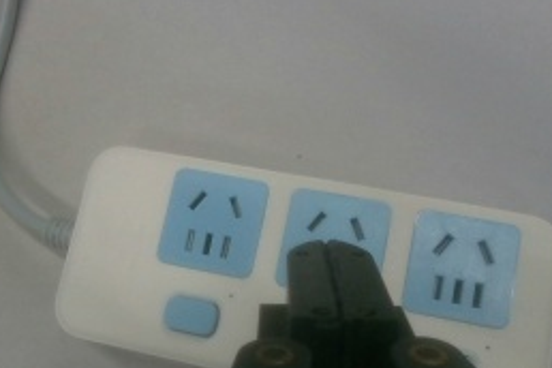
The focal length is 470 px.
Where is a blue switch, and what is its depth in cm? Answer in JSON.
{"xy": [191, 313], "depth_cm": 15.3}
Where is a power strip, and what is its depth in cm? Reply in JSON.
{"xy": [191, 223], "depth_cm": 16.0}
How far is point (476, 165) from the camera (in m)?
0.183
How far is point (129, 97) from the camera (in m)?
0.202
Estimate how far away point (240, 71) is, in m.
0.199
